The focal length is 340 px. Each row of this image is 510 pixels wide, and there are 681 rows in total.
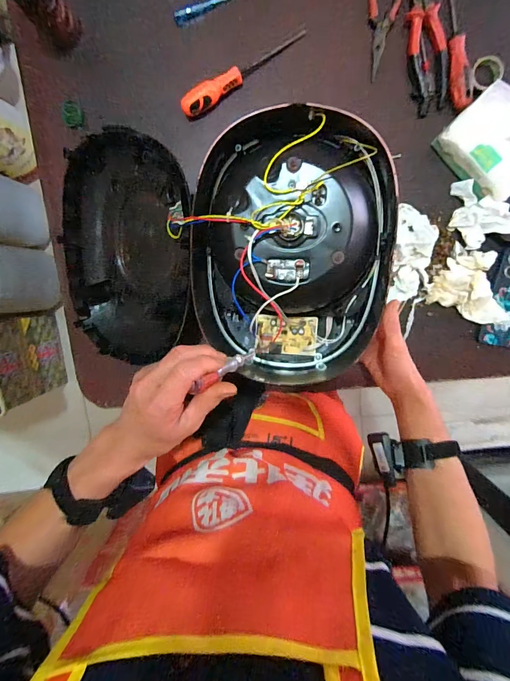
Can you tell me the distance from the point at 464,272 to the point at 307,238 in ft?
1.03

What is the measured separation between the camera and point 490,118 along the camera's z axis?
0.49 m

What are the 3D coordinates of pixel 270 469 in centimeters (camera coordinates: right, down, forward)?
(1.8, 15.0, 39.3)

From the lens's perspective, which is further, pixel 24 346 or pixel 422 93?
pixel 24 346

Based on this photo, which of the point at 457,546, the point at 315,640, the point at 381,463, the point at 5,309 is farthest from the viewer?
the point at 5,309

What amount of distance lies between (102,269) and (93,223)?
0.254 feet

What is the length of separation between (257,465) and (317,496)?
8.3cm

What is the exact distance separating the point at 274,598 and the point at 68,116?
2.450ft

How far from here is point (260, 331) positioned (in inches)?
21.39

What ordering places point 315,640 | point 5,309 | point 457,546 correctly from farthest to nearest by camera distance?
point 5,309 → point 457,546 → point 315,640

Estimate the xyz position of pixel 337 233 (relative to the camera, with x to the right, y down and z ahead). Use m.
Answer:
(0.098, -0.126, 0.401)

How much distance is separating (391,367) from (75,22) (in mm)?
734

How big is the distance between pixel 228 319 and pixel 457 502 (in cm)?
40.4

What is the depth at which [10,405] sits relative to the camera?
1164 mm

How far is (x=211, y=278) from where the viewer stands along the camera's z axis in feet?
1.80

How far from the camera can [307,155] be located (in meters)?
0.46

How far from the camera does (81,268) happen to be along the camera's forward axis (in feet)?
1.96

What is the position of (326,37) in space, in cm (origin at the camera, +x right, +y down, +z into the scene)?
(11.7, -49.3, 55.1)

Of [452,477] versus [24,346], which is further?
[24,346]

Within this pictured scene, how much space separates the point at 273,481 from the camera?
0.38 metres

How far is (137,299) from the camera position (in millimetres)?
599

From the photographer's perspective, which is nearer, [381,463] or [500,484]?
[381,463]

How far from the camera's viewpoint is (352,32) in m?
0.55
